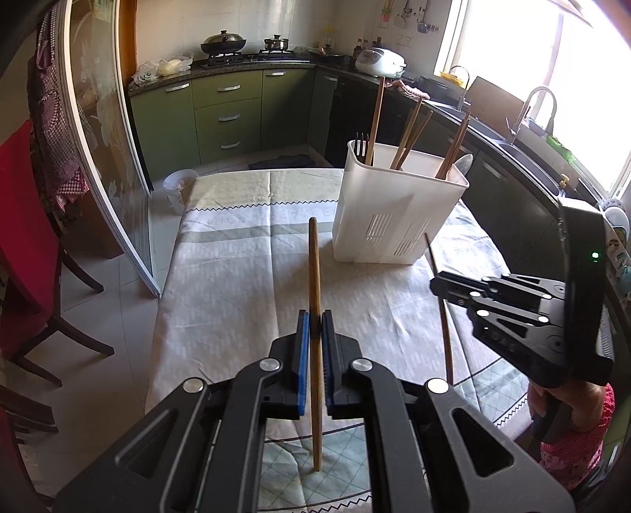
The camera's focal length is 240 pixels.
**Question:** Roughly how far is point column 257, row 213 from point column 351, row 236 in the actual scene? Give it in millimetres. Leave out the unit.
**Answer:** 167

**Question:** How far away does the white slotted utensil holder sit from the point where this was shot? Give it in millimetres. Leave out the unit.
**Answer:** 260

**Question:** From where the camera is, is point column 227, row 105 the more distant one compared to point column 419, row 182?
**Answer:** yes

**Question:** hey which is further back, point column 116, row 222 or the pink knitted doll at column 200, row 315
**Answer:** pink knitted doll not found

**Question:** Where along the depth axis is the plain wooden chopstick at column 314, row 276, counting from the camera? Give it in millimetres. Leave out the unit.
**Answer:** 133

